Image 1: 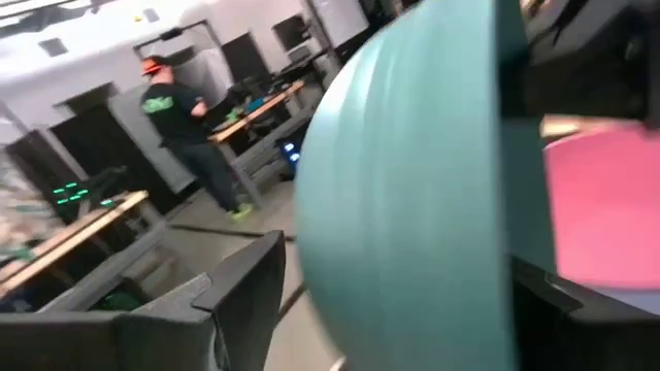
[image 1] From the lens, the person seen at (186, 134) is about 2.8 meters away.
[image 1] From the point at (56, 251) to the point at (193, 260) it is 1.0 meters.
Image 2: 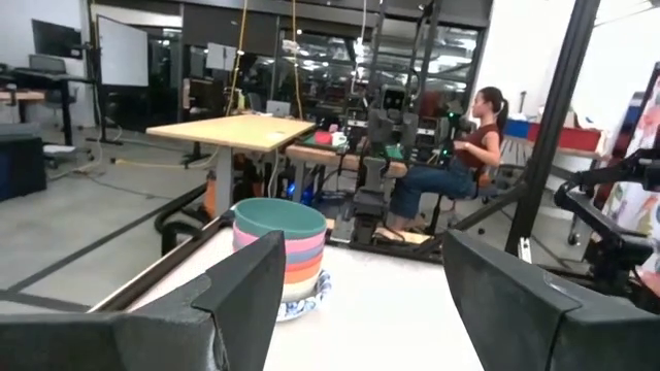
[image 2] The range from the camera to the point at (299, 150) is 2.6 meters.
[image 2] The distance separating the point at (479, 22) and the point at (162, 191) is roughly 4.7 meters.
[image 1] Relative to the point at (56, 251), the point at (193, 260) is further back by 0.9 meters.
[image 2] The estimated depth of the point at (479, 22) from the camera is 4.6 meters.
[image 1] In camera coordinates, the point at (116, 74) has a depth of 3.6 meters.
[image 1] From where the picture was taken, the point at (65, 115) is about 3.4 meters away.
